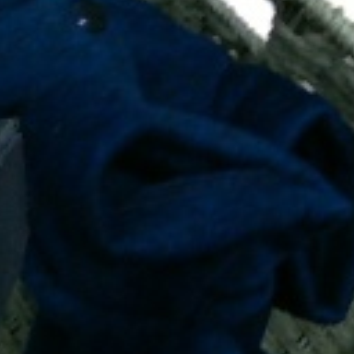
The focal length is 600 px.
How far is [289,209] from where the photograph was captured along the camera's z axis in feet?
0.53

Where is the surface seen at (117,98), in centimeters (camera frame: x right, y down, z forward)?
(-1.6, -2.1, 15.9)

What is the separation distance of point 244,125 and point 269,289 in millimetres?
49

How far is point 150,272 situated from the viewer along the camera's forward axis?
0.15 meters

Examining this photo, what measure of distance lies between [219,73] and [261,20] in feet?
0.33

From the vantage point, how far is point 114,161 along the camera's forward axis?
0.513 feet

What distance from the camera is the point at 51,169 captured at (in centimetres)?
15.5

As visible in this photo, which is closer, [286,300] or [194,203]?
[194,203]

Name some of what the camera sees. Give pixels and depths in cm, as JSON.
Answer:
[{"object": "dark blue cloth", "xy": [148, 175], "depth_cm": 16.1}]

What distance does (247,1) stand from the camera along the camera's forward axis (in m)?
0.30

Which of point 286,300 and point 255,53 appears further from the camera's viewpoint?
point 255,53

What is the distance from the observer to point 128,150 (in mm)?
156

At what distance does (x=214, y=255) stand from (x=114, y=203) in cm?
2.8

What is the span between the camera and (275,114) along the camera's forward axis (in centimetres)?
18.4

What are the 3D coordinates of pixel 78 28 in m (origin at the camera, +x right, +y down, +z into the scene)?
(-0.031, -0.046, 0.184)

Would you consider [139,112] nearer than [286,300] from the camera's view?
Yes

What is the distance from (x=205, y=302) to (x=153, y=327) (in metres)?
0.01

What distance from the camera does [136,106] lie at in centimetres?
15.7
